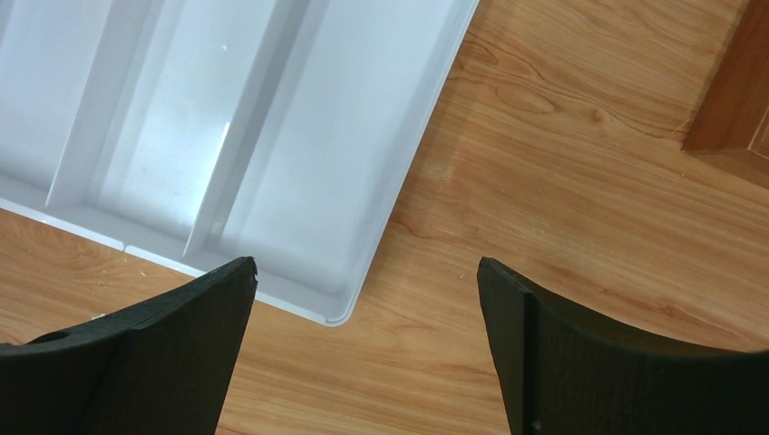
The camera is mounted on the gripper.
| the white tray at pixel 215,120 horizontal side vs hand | Left. |
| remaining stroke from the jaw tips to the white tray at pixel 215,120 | 12.7 centimeters. |
